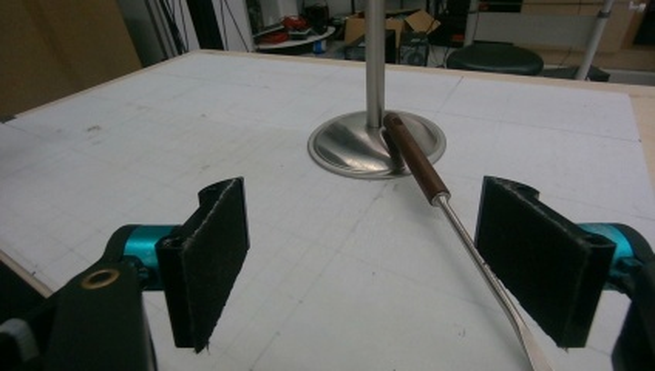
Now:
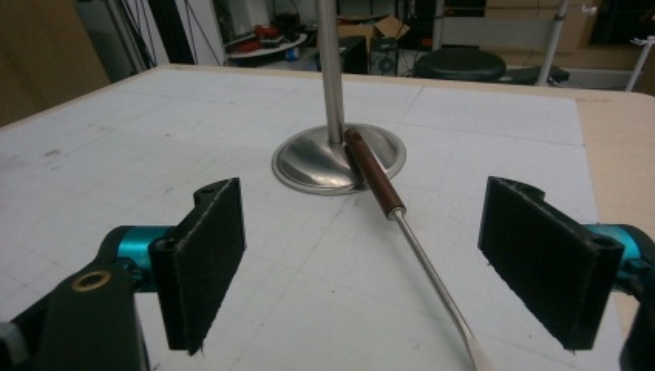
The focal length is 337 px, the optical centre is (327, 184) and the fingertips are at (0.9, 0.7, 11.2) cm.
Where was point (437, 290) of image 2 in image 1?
[486, 277]
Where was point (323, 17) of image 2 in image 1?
[372, 7]
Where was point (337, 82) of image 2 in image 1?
[380, 67]
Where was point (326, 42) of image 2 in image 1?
[373, 30]
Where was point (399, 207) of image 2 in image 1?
[443, 192]
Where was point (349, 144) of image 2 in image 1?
[389, 128]
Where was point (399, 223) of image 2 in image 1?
[443, 208]
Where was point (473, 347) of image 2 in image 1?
[526, 337]
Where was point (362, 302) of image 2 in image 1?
[404, 285]
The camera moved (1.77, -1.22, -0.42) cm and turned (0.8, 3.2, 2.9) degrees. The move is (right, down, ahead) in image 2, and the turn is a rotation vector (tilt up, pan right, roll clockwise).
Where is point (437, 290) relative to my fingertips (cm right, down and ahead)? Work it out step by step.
In image 1: (486, 277)
Lens distortion: small
Without the rotation = (486, 277) rotated by (-0.8, -3.2, -2.9) degrees = (469, 272)
Parallax in x = 469 - 437 = 32 px
Pixels from centre = 469 - 327 = 142 px
Depth = (focal length · move right - pixels from centre · move ahead) / parallax = (337 · 1.77 - 142 · (-0.42)) / 32 = (596.49 - (-59.64)) / 32 = 656.13 / 32 = 20.5 cm
Right of the camera = (x - centre x) · depth / focal length = (437 - 327) · 20.5 / 337 = 6.7 cm
Down from the camera = (y - centre y) · depth / focal length = (290 - 184) · 20.5 / 337 = 6.4 cm
From the fingertips = (right, down, depth) - fingertips = (6.7, 6.4, 20.5) - (0.9, 0.7, 11.2) = (5.8, 5.7, 9.3) cm
Between the fingers? no
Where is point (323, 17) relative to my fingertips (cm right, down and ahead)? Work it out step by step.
In image 1: (372, 7)
Lens distortion: small
Without the rotation = (372, 7) rotated by (-0.8, -3.2, -2.9) degrees = (344, 12)
Parallax in x = 344 - 323 = 21 px
Pixels from centre = 344 - 327 = 17 px
Depth = (focal length · move right - pixels from centre · move ahead) / parallax = (337 · 1.77 - 17 · (-0.42)) / 21 = (596.49 - (-7.14)) / 21 = 603.63 / 21 = 28.7 cm
Right of the camera = (x - centre x) · depth / focal length = (323 - 327) · 28.7 / 337 = -0.3 cm
Down from the camera = (y - centre y) · depth / focal length = (17 - 184) · 28.7 / 337 = -14.2 cm
From the fingertips = (right, down, depth) - fingertips = (-0.3, -14.2, 28.7) - (0.9, 0.7, 11.2) = (-1.2, -14.9, 17.5) cm
Between the fingers? no
